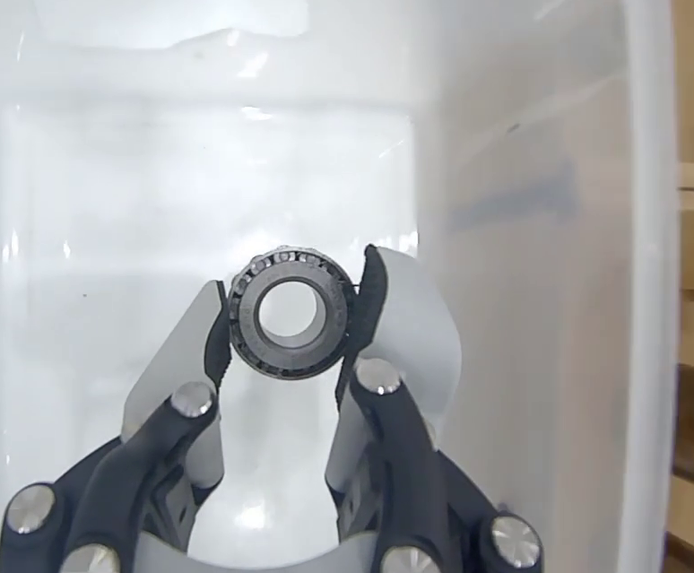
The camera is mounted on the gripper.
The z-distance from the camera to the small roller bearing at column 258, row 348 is 0.118 m.
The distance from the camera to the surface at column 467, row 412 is 0.167 m.
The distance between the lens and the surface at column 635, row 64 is 0.105 m.
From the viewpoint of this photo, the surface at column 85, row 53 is 0.130 m away.
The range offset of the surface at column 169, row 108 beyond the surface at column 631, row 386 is 0.056 m.
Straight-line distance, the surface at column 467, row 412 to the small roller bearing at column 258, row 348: 0.089 m.
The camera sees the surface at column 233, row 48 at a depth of 0.135 m.
